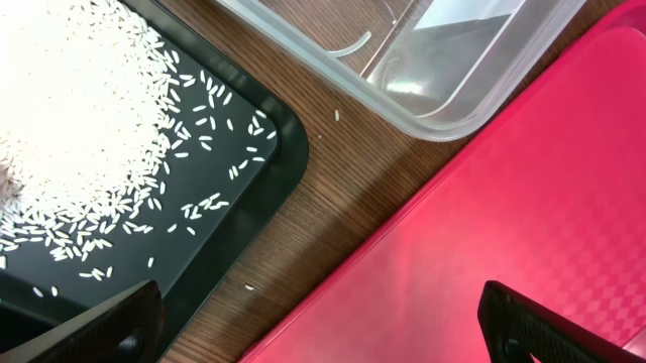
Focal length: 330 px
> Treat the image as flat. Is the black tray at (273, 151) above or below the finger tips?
above
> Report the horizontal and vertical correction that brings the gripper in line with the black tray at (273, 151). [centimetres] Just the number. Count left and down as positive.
(+2.7, -0.7)
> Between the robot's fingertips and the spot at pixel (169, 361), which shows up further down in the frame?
the spot at pixel (169, 361)
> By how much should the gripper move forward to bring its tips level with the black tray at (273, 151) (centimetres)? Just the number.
10.0
